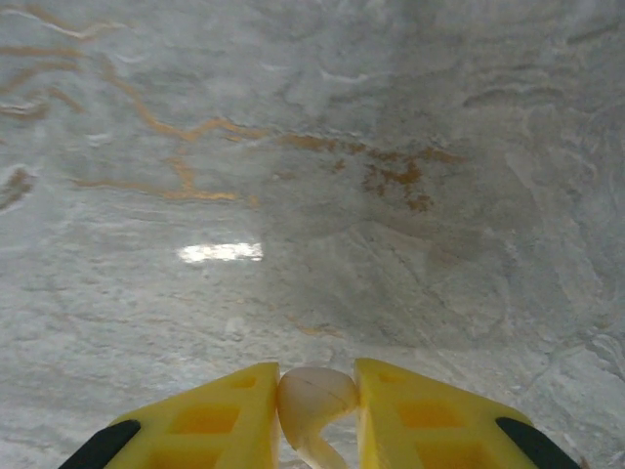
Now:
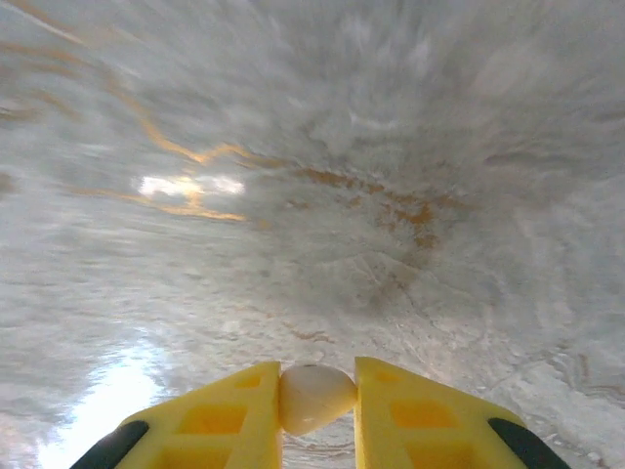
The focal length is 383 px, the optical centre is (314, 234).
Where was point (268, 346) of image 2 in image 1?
[274, 346]
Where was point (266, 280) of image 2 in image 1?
[264, 266]
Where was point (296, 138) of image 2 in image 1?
[274, 104]
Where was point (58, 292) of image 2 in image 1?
[71, 296]
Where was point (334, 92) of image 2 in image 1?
[303, 51]
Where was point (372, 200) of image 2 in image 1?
[356, 162]
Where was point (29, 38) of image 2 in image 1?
[41, 40]
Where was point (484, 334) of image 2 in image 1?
[504, 315]
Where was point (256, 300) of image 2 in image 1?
[256, 290]
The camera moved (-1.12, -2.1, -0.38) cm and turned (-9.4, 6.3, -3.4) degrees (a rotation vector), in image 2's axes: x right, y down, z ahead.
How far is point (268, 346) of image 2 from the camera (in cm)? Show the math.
Same point in image 1: (274, 346)
Lens distortion: small
Without the rotation = (274, 346) rotated by (9.4, -6.3, 3.4) degrees = (228, 278)
Disparity in y = 278 - 346 = -68 px
Pixels from centre = 278 - 234 = 44 px
Depth = (focal length * move down - pixels from centre * move ahead) / disparity = (383 * (-2.1) - 44 * (-0.38)) / (-68) = (-804.3 - (-16.72)) / (-68) = -787.58 / (-68) = 11.6 cm
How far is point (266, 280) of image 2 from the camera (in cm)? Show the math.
Same point in image 1: (264, 266)
Lens distortion: small
Without the rotation = (264, 266) rotated by (9.4, -6.3, 3.4) degrees = (220, 199)
Disparity in y = 199 - 280 = -81 px
Pixels from centre = 199 - 234 = -35 px
Depth = (focal length * move down - pixels from centre * move ahead) / disparity = (383 * (-2.1) - (-35) * (-0.38)) / (-81) = (-804.3 - 13.3) / (-81) = -817.6 / (-81) = 10.1 cm
